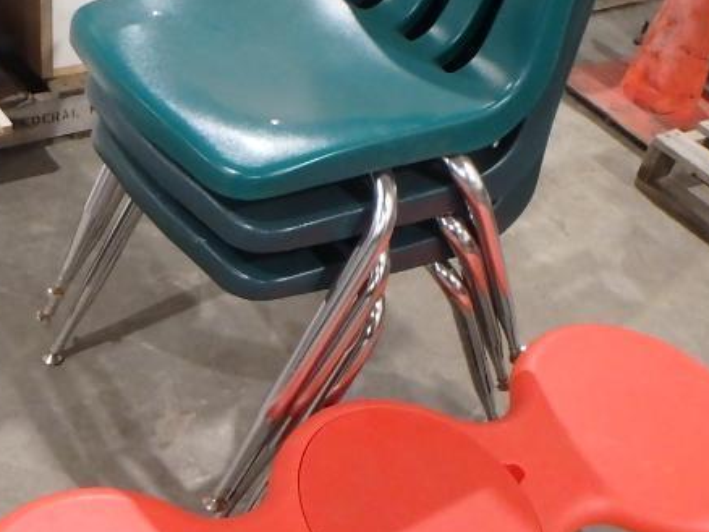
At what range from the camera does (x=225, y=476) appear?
1.33 metres

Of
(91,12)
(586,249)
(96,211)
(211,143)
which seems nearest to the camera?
(211,143)

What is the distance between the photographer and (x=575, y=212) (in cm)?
223

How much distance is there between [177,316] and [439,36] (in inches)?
28.4

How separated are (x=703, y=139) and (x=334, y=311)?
150 centimetres

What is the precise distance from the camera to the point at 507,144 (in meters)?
1.28

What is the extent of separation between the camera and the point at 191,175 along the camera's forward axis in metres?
1.10

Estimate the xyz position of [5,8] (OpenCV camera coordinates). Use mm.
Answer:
(-699, -513, 2057)

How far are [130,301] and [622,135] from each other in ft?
4.46

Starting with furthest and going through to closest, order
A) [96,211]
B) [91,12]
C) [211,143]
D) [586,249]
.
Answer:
[586,249] > [96,211] > [91,12] > [211,143]

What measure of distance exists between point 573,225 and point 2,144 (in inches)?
46.9

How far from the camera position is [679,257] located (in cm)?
217

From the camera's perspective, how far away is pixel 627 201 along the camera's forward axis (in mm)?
2309

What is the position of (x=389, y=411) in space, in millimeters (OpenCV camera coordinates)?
(41, 174, 1198)

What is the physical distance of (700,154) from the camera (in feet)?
7.42

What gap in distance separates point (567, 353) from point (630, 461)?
0.62 ft

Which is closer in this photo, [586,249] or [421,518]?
[421,518]

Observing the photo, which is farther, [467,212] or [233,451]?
[233,451]

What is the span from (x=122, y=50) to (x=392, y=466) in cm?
55

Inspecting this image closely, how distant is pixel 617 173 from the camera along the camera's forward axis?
240 centimetres

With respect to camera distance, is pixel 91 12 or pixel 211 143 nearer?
pixel 211 143

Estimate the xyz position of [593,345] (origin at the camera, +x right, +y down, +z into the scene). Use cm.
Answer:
(33, 11, 139)

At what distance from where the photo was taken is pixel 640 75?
103 inches
